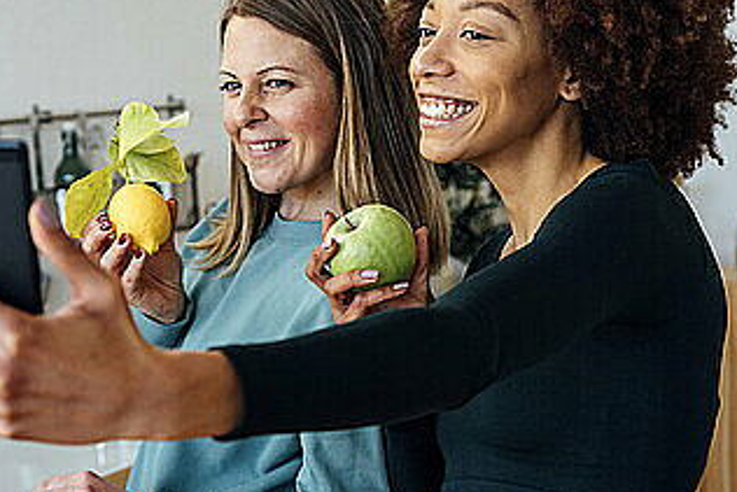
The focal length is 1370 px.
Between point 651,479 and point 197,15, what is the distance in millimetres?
2203

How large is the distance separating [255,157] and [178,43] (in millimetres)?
1707

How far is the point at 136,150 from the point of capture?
139cm

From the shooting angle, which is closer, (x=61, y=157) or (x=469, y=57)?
(x=469, y=57)

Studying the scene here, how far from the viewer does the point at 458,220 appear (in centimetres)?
359

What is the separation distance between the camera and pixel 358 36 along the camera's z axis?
1425 mm

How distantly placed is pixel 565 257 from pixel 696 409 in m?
0.27

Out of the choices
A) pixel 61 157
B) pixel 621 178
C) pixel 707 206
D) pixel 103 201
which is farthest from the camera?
pixel 707 206

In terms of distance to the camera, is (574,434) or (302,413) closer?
(302,413)

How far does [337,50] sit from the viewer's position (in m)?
1.42

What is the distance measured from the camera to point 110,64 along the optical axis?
2.89 meters

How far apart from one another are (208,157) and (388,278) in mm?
2037

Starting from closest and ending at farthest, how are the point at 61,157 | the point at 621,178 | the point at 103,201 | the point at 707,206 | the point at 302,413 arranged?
the point at 302,413, the point at 621,178, the point at 103,201, the point at 61,157, the point at 707,206

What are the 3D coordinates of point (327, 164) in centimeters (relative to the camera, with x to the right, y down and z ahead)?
(-4, -9, 145)

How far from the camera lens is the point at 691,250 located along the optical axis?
1.09 m

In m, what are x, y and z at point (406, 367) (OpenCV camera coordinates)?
(0.02, 0.07, 0.74)

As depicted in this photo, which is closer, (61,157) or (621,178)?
(621,178)

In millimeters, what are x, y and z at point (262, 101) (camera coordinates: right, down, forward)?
(-110, -150, 1422)

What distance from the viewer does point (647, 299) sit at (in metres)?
1.05

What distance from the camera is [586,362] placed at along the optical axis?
1.12m

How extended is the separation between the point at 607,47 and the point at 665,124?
103 mm

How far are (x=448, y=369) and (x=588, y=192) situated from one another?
0.33m

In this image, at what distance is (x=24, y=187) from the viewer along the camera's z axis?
2.46ft
